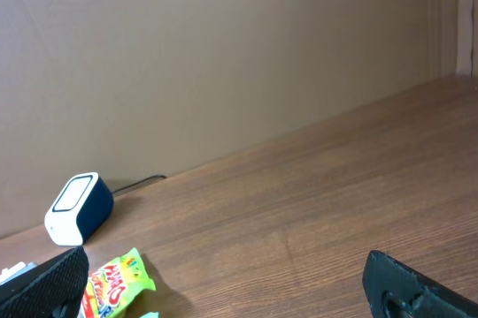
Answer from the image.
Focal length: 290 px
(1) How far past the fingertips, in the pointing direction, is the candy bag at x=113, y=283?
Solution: 17.9 cm.
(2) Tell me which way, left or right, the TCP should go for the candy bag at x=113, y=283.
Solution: Left.
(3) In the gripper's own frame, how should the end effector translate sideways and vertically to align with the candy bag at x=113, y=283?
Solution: 13.7 cm to the left / 21.1 cm down.
